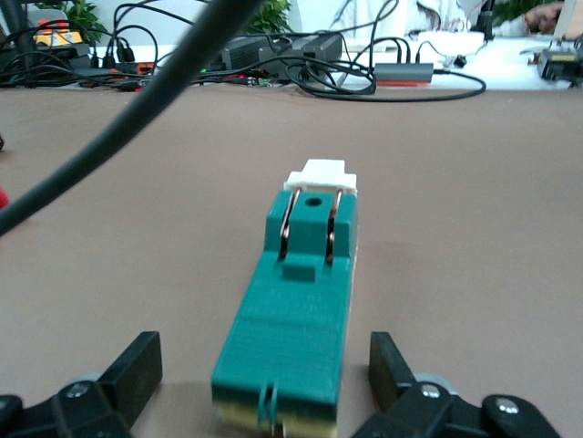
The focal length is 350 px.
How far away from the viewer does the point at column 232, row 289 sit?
7.7 in
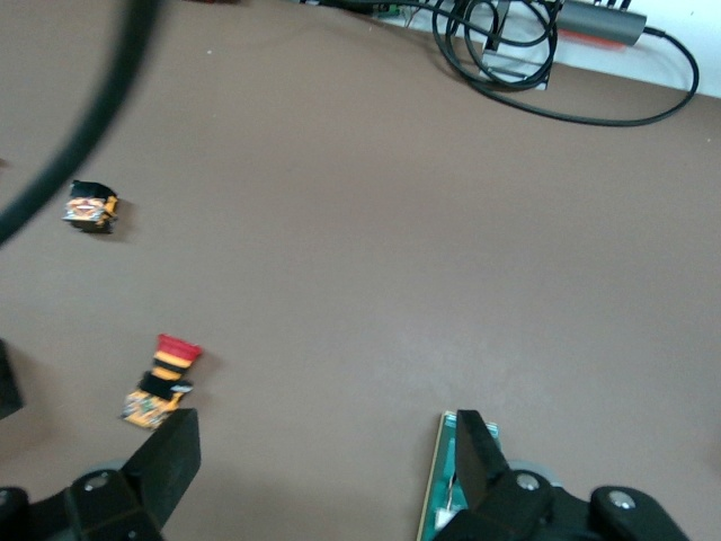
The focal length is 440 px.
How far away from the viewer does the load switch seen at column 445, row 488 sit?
12.8 in
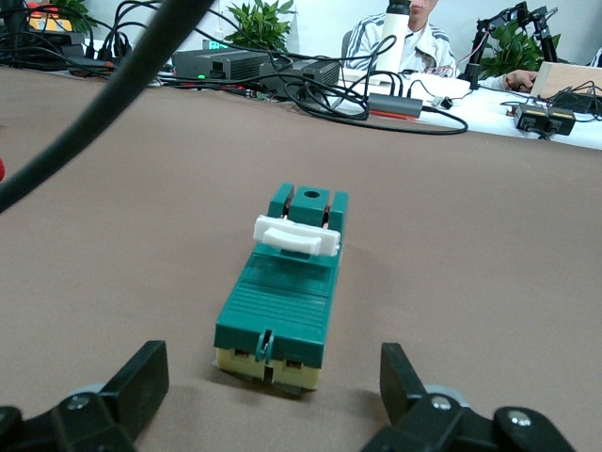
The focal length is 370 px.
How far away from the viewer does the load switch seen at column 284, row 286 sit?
6.4 in
